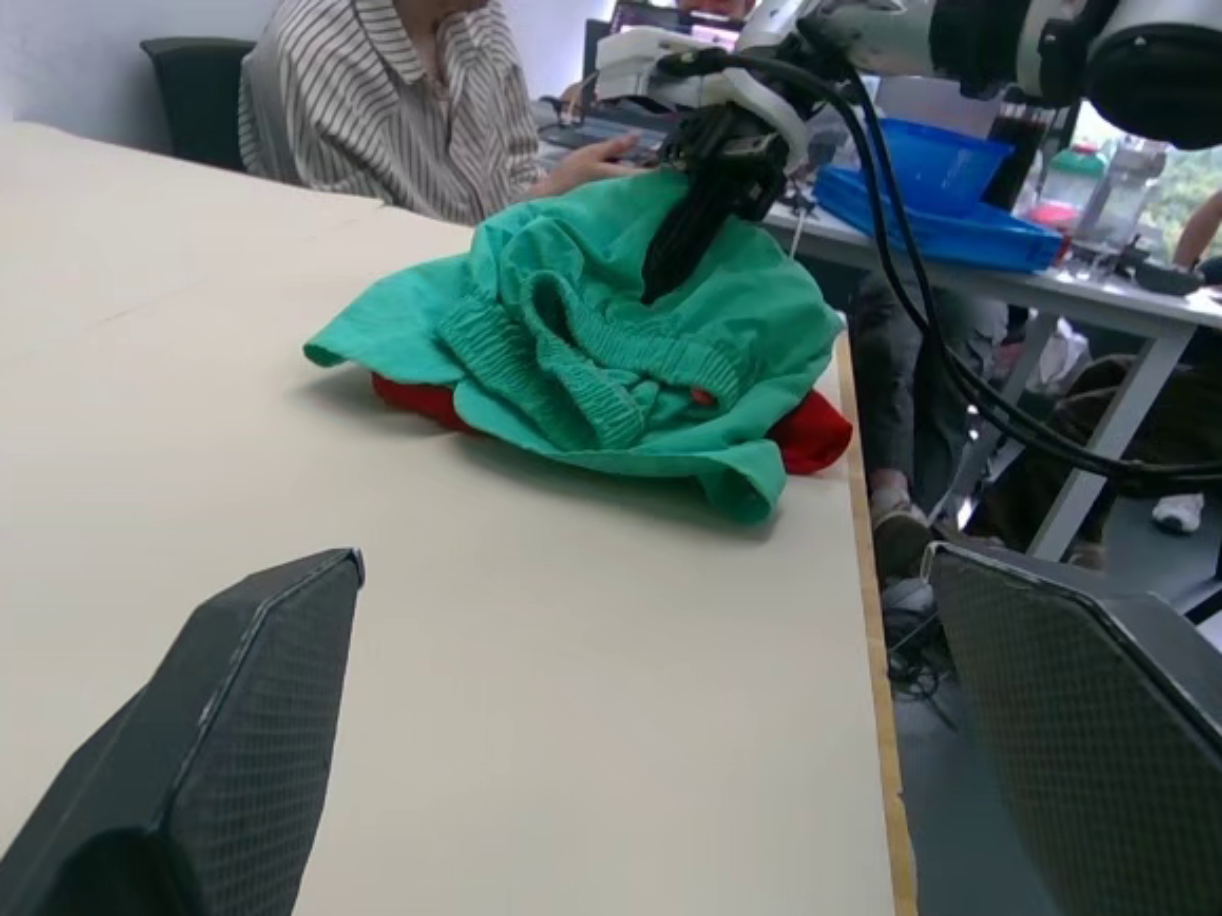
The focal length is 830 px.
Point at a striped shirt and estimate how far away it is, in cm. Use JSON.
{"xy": [345, 115], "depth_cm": 89.3}
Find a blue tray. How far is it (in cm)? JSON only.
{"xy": [1005, 241], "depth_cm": 94.1}
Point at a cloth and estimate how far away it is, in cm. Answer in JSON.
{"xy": [568, 370], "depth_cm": 37.5}
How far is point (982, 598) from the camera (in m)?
0.09
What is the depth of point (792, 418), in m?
0.42
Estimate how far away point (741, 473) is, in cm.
33.4
